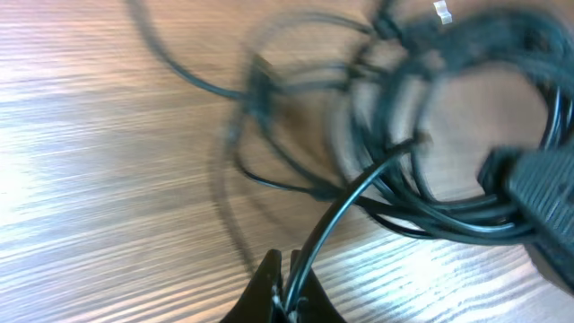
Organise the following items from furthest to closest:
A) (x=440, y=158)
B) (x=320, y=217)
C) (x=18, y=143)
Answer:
1. (x=440, y=158)
2. (x=320, y=217)
3. (x=18, y=143)

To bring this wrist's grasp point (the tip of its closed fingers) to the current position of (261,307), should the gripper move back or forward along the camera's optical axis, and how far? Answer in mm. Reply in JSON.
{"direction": "back", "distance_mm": 36}

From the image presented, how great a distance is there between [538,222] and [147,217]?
18.9 cm

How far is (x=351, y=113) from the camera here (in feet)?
0.756

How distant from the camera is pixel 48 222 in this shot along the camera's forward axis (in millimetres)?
160

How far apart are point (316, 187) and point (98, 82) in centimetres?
15.7

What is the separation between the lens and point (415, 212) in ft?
0.401

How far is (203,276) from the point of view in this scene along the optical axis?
0.191m

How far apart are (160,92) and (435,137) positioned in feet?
0.756

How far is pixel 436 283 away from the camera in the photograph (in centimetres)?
26.7

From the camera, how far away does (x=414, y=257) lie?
0.257 metres

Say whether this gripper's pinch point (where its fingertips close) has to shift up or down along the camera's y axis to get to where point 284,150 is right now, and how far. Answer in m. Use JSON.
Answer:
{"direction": "up", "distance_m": 0.043}

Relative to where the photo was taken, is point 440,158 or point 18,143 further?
point 440,158

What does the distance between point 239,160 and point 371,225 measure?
0.402 ft

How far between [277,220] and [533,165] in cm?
15.0

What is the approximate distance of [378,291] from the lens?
0.795 feet

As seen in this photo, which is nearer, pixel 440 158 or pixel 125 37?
pixel 125 37

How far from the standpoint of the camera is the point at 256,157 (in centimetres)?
20.3

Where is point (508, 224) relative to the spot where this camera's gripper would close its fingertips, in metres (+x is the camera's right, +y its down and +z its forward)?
(0.084, -0.010, 0.013)

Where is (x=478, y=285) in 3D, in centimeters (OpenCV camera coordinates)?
(19.1, 12.3, 28.8)

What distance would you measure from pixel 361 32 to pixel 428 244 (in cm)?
19.4

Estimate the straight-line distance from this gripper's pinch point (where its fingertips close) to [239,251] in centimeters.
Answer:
11.2

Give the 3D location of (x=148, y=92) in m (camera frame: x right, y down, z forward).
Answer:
(-0.085, -0.043, 0.178)

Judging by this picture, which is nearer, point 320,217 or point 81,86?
point 81,86

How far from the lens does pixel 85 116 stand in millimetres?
166

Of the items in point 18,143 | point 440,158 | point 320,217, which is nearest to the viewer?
point 18,143

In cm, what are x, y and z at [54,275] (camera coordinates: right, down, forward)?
(-13.1, 6.4, 16.1)
